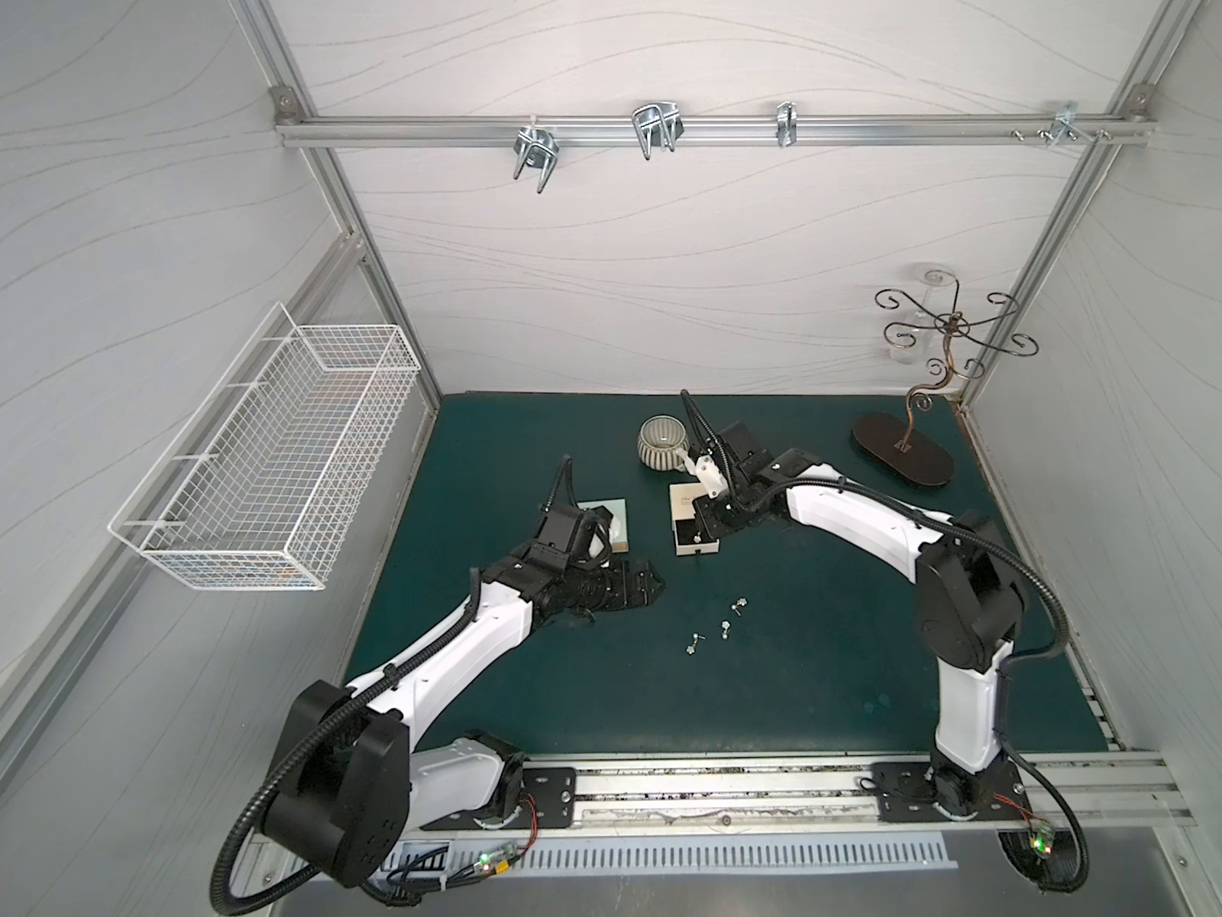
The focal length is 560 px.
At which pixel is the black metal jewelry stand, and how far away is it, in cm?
(921, 461), 112.6 cm
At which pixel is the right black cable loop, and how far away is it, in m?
(1019, 757), 0.673 m
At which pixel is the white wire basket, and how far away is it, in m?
(270, 480), 0.698 m
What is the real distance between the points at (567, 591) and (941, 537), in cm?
40.7
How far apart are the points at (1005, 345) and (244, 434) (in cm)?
128.7
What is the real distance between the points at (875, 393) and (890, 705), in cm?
71.5
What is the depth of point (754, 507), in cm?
67.6
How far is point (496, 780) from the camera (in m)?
0.636
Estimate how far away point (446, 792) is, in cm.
54.6
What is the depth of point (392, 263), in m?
1.017
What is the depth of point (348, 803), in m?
0.403
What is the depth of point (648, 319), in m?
1.166
